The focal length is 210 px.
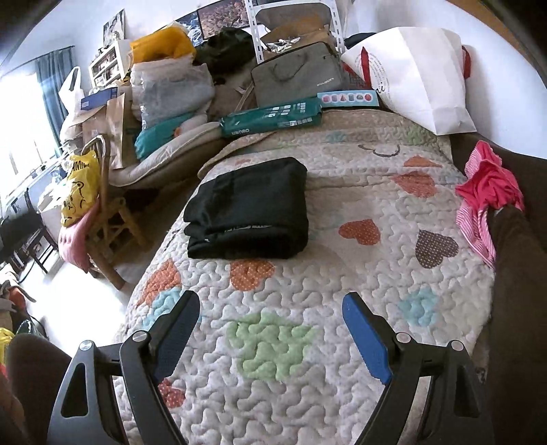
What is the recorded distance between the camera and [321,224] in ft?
1.05

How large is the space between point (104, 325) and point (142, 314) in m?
0.68

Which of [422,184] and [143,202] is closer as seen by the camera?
[422,184]

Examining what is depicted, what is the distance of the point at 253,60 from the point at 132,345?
123.2 centimetres

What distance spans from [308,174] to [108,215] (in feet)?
2.68

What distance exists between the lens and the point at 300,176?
0.32 m

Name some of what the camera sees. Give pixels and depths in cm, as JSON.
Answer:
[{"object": "pants", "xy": [249, 214], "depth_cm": 27.9}]

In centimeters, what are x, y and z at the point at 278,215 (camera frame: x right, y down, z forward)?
(1.0, -2.6, 26.3)

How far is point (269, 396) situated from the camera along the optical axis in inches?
5.95

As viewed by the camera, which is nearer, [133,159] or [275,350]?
[275,350]

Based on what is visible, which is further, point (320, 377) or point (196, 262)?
point (196, 262)

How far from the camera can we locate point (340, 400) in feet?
0.44

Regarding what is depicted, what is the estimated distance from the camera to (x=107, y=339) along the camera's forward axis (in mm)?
566

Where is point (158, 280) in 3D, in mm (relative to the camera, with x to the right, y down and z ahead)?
(-175, 69, 292)

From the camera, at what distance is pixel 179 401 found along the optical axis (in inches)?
5.94

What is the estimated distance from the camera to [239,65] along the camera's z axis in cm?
85.0

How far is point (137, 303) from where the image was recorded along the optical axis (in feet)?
0.89

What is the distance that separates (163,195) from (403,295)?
1469mm
